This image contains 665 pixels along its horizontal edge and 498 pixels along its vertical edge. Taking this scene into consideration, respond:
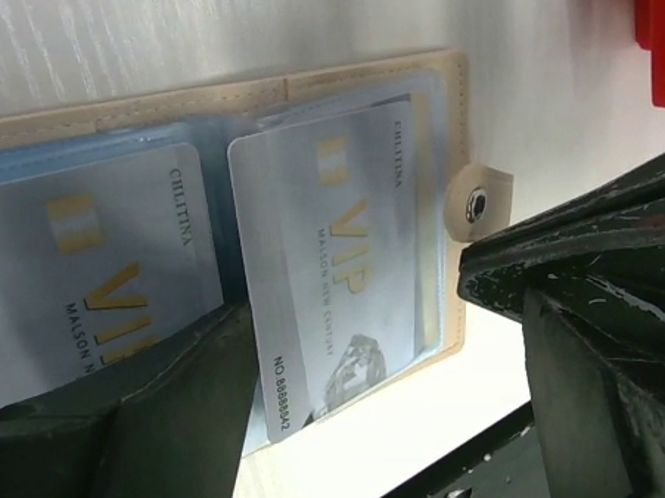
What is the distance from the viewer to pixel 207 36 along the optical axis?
0.13 meters

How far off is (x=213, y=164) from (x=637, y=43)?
166 mm

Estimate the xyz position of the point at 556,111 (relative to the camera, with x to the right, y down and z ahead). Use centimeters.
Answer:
(7.8, -4.8, 19.3)

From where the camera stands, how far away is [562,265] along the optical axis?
0.13 meters

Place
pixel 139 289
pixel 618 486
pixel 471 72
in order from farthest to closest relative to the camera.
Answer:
pixel 471 72 → pixel 139 289 → pixel 618 486

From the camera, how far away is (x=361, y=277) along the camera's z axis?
161 mm

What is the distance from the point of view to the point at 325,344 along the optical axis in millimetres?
162

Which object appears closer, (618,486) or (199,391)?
(618,486)

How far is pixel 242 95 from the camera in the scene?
0.14 meters

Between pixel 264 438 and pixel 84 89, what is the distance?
0.10 metres

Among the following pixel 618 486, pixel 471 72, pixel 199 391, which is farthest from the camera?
pixel 471 72

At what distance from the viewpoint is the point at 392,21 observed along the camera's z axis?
14.9 centimetres

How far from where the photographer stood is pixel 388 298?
0.557ft

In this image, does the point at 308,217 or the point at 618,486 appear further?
the point at 308,217

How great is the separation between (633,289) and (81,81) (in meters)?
0.13

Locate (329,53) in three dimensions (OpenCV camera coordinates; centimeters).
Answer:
(-0.1, -4.9, 14.3)

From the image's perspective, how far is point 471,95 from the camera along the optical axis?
17.0 centimetres

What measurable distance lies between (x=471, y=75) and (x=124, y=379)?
12.8 centimetres

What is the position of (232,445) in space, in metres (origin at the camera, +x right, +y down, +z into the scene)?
(-0.021, 0.042, 0.127)

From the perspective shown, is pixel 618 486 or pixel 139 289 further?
pixel 139 289

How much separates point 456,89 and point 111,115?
0.09 meters

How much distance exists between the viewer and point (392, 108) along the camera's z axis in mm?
151

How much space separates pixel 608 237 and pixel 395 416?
0.11 m
